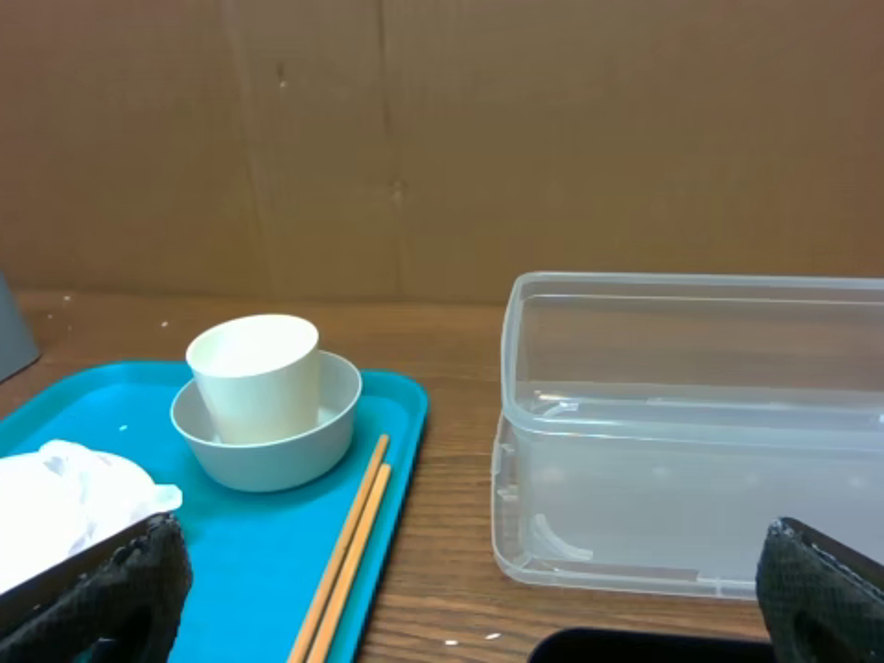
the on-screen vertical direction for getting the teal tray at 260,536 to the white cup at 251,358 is up
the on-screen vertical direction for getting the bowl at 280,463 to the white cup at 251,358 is up
